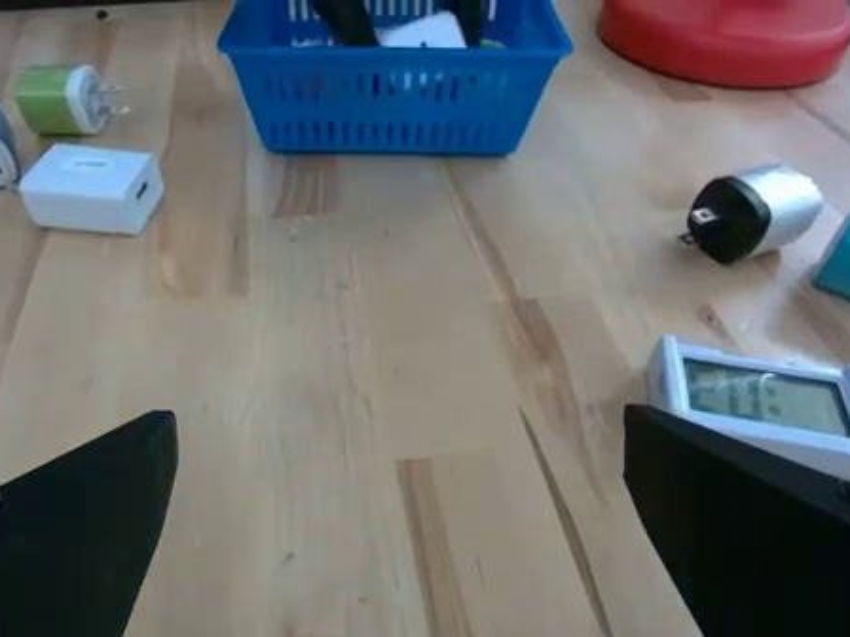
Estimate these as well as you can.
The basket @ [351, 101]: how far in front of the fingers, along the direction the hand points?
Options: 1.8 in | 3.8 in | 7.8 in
7.8 in

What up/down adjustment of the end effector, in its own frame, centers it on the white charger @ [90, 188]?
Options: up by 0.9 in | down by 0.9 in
up by 0.9 in

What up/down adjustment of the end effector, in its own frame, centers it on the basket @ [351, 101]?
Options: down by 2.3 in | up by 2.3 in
up by 2.3 in

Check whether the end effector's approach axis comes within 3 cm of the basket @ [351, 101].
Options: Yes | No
No

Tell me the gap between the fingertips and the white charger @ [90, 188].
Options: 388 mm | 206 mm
206 mm

